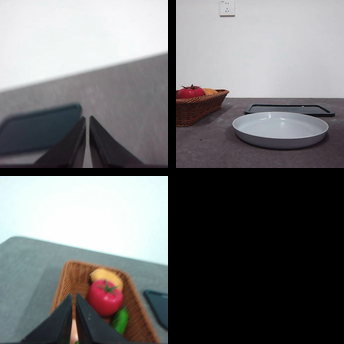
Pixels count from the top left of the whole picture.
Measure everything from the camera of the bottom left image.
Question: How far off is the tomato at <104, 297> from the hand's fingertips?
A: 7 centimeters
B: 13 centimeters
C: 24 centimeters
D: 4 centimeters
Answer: C: 24 centimeters

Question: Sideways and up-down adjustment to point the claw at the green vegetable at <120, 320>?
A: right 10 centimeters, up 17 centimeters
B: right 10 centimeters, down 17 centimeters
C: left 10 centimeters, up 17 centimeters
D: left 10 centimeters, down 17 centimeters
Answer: B: right 10 centimeters, down 17 centimeters

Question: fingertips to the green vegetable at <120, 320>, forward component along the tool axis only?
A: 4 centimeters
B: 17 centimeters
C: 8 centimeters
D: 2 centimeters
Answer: B: 17 centimeters

